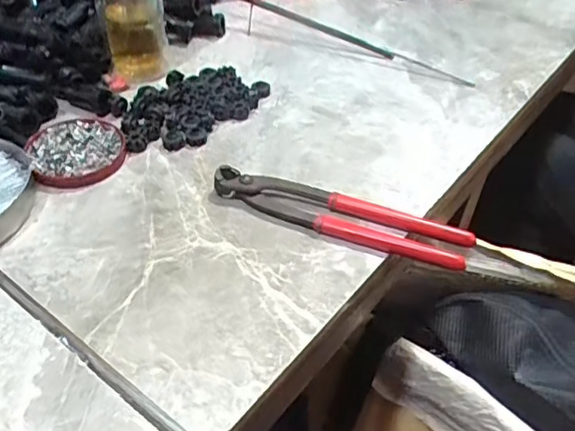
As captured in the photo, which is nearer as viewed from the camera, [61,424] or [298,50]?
[61,424]

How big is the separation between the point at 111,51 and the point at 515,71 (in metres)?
0.417

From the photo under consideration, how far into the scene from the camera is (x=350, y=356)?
2.144 ft

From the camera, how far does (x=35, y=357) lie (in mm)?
344

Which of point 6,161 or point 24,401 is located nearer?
point 24,401

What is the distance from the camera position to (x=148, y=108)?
515mm

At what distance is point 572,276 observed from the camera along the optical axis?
0.571 m

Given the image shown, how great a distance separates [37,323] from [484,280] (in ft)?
1.500

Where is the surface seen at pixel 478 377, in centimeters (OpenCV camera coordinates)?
(19.3, 16.4, 56.7)

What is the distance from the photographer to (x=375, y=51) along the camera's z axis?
606 mm

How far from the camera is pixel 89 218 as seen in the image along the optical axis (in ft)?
1.416

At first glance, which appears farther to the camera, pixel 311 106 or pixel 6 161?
pixel 311 106

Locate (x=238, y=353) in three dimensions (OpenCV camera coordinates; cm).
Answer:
(-3.1, 8.6, 35.0)

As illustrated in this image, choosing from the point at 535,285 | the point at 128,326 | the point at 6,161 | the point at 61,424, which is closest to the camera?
the point at 61,424

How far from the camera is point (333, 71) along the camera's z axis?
59.0 centimetres

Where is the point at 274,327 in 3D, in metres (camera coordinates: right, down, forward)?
(-0.008, 0.073, 0.364)

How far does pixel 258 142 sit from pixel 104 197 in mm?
144

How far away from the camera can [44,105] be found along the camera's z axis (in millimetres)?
511

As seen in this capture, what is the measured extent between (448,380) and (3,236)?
43.3cm

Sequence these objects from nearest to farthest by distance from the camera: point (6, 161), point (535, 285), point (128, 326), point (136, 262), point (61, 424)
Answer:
1. point (61, 424)
2. point (128, 326)
3. point (136, 262)
4. point (6, 161)
5. point (535, 285)

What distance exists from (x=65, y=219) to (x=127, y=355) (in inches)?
5.52

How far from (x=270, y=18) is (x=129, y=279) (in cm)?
39.9

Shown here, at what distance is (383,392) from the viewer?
25.16 inches
